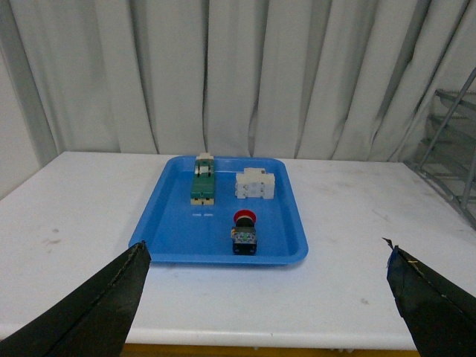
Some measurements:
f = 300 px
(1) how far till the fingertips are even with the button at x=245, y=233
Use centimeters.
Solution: 27.8 cm
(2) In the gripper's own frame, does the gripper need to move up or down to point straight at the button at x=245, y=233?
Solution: down
